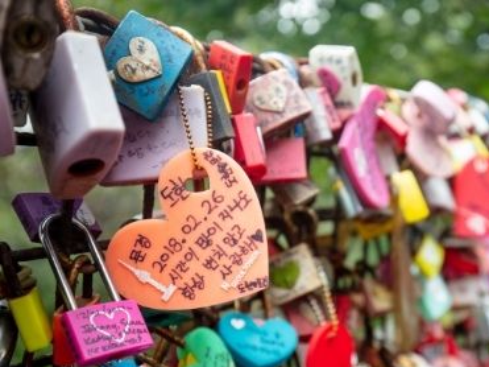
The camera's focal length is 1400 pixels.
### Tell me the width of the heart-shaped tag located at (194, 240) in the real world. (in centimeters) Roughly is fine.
Around 8 centimeters

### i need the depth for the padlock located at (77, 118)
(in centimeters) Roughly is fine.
Around 60 centimeters

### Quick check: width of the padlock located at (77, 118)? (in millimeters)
Around 39 millimeters

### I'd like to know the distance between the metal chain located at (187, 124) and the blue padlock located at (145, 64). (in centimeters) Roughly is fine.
Around 4 centimeters

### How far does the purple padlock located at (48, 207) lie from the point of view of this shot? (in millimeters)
Around 714 millimeters

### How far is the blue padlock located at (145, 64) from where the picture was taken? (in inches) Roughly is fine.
Around 27 inches

